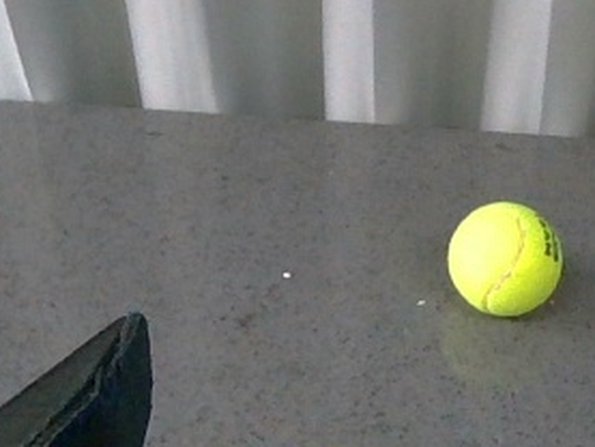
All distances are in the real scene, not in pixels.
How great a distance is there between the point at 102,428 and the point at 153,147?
23.93 inches

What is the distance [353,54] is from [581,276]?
10.04 inches

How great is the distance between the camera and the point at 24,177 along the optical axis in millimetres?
653

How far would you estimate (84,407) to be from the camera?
86mm

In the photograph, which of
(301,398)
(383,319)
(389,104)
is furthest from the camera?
(389,104)

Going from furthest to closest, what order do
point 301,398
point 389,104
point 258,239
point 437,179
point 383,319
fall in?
point 389,104 → point 437,179 → point 258,239 → point 383,319 → point 301,398

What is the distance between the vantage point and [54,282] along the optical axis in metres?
0.549

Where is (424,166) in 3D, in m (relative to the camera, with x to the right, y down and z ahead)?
(0.098, -0.044, 0.654)

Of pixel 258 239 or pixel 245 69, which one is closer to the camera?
pixel 258 239

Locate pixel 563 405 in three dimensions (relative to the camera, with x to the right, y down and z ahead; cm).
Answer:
(14.0, 9.6, 44.3)

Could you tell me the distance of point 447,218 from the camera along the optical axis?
23.35 inches

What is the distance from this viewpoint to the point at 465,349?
0.482m

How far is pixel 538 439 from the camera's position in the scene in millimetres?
426

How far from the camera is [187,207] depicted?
2.012 feet

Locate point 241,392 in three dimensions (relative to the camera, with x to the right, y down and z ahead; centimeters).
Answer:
(-2.8, 8.8, 46.5)

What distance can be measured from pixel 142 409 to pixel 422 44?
1.956ft

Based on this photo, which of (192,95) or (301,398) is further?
(192,95)

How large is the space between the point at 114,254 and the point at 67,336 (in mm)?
77

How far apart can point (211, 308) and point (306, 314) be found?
5.6 centimetres

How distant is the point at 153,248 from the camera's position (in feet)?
1.887

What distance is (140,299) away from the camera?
0.531m

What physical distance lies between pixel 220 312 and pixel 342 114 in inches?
10.07

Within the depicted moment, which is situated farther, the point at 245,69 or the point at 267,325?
the point at 245,69
